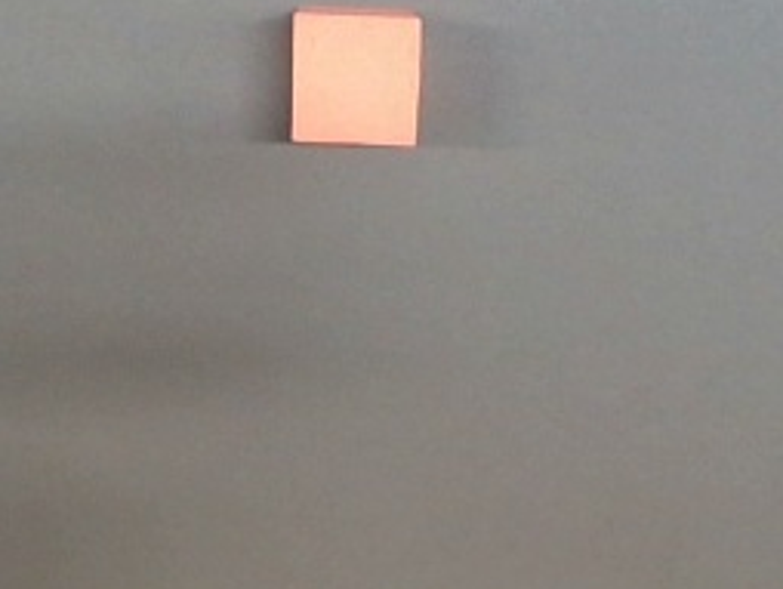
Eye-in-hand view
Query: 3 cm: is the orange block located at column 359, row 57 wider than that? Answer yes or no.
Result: yes
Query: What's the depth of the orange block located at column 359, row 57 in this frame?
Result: 570 mm
